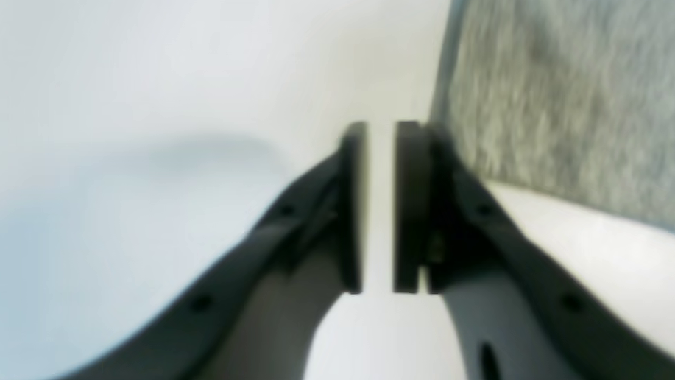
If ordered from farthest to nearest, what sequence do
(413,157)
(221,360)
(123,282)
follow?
(123,282), (413,157), (221,360)

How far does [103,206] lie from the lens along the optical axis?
146mm

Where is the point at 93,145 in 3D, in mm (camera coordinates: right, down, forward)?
(-82, -15, 147)

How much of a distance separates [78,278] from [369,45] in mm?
129

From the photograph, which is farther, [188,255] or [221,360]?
[188,255]

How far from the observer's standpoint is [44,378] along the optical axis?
141mm

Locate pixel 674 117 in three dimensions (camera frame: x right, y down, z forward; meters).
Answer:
(0.153, -0.033, 0.161)

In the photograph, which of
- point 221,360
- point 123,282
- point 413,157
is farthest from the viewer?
point 123,282

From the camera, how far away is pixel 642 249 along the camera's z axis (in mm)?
155

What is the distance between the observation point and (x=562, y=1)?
0.159 m

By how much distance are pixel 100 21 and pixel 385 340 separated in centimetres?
15.1

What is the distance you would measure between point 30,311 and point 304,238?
4.49 inches

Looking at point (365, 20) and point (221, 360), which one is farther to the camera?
point (365, 20)

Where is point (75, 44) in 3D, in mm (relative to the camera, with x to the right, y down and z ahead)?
(-90, -51, 150)

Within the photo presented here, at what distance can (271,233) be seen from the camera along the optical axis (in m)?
0.079

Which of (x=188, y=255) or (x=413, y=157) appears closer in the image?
(x=413, y=157)

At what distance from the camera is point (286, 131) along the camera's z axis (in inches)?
5.89

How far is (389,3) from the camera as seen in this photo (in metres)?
0.156

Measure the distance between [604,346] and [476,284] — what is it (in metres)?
0.028

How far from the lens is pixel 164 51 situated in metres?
0.151

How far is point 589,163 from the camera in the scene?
15.4 centimetres

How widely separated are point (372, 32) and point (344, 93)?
27 mm
